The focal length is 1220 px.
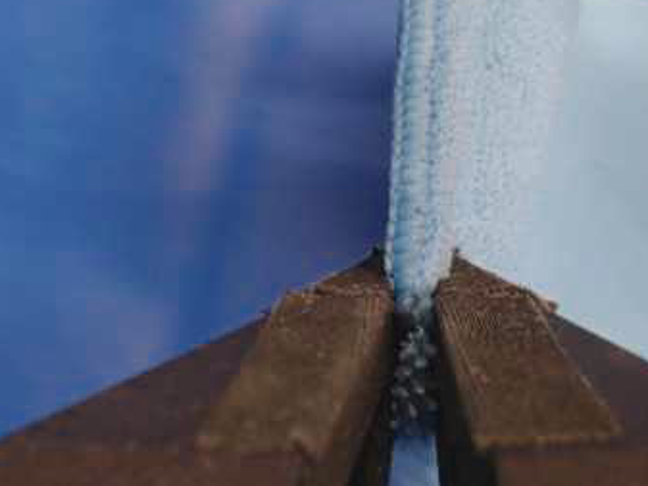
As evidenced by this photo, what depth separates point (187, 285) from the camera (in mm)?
268

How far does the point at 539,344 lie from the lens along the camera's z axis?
0.356 feet

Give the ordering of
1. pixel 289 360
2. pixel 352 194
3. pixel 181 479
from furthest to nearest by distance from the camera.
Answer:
pixel 352 194 → pixel 289 360 → pixel 181 479

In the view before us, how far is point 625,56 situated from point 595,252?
48mm

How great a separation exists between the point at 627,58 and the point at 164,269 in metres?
0.112

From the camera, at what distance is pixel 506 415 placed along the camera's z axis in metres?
0.087

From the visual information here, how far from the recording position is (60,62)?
30.0 cm

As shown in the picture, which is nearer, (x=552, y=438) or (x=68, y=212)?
(x=552, y=438)

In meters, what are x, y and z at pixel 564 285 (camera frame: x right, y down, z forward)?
(0.049, 0.009, 0.246)

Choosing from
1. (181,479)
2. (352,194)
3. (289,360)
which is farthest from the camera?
(352,194)

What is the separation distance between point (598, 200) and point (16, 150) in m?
0.136

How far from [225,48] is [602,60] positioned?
0.291 ft

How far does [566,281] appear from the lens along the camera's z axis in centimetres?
24.6

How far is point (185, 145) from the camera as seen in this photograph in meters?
0.284

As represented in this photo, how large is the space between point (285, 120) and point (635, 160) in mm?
80

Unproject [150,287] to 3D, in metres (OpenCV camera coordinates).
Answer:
(-0.038, 0.010, 0.270)

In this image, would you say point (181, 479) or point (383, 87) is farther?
point (383, 87)

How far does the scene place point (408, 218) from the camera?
0.147 meters

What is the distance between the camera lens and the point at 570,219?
25.1cm

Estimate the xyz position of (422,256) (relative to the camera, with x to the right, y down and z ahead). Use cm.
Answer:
(1.2, 0.2, 14.5)

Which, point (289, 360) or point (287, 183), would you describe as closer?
point (289, 360)

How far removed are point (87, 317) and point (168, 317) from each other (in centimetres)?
1.9

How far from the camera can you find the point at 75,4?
12.05 inches
